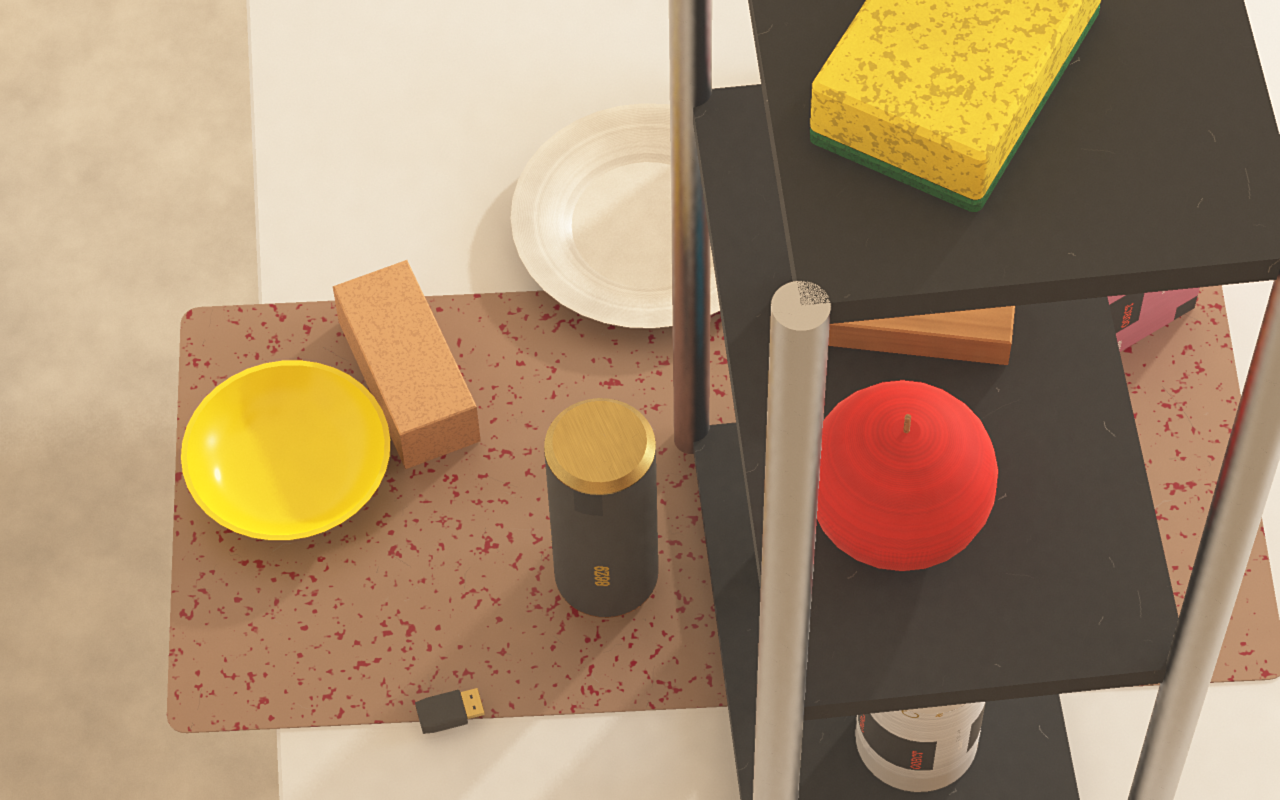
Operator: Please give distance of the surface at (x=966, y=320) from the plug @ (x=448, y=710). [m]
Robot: 0.39 m
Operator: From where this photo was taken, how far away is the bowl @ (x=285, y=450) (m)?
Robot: 1.64 m
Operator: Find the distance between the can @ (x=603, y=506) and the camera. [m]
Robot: 1.49 m
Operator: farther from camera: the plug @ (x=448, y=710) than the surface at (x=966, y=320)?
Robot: Yes
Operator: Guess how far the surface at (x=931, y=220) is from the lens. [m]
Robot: 1.00 m
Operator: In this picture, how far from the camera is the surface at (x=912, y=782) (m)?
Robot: 1.52 m
